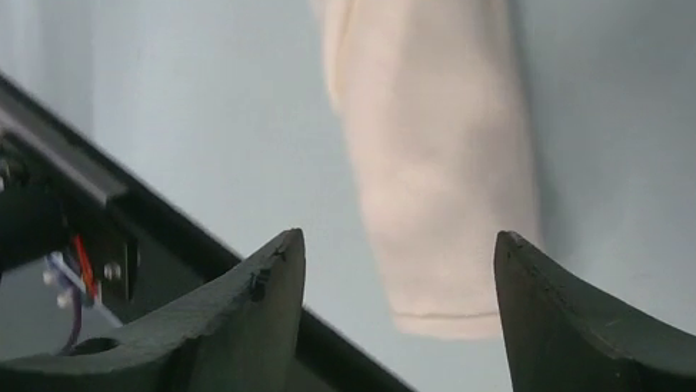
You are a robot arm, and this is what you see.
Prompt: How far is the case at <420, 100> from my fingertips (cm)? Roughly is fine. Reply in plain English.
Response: 10 cm in a straight line.

